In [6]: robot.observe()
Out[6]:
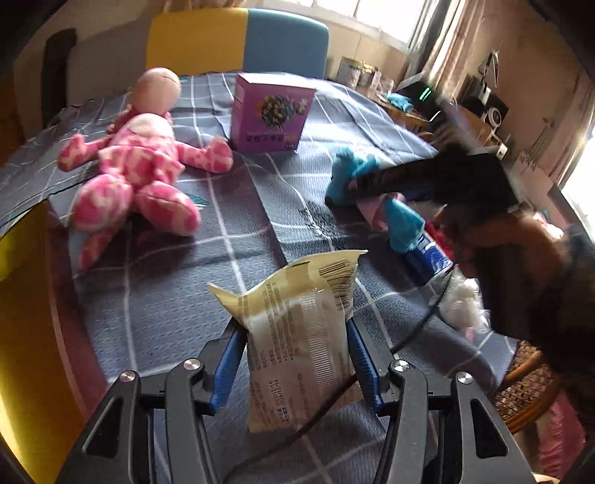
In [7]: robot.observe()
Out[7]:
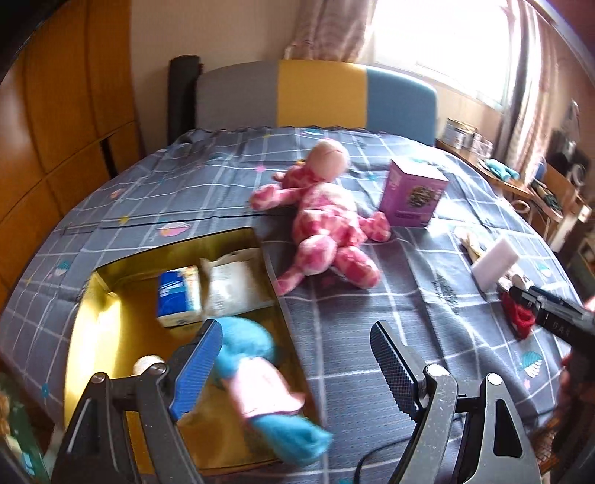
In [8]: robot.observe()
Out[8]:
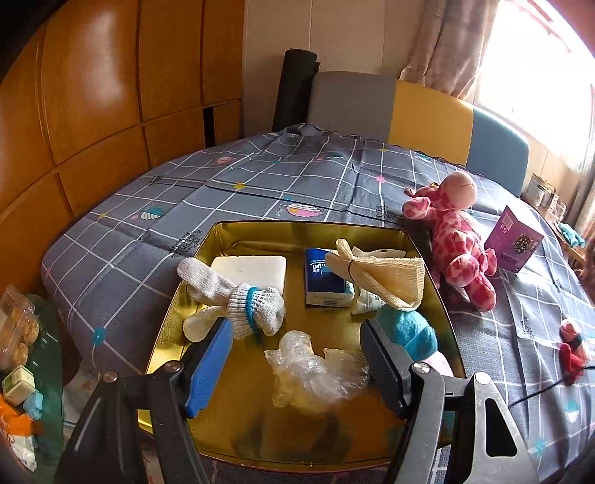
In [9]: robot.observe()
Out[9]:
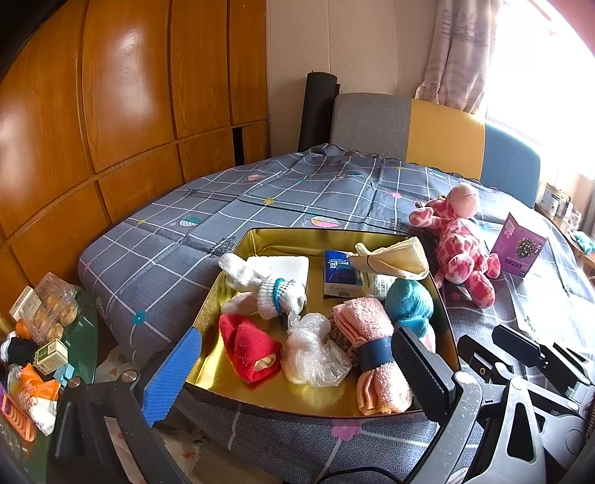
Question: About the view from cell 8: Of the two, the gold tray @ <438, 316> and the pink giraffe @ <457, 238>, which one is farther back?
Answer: The pink giraffe

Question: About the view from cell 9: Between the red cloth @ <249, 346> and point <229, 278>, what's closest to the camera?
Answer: The red cloth @ <249, 346>

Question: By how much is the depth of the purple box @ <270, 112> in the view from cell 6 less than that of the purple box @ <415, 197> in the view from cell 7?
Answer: 9.2 centimeters

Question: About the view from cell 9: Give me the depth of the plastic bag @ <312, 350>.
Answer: 20.9 centimeters

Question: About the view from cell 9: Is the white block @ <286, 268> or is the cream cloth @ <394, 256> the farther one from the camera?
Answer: The white block

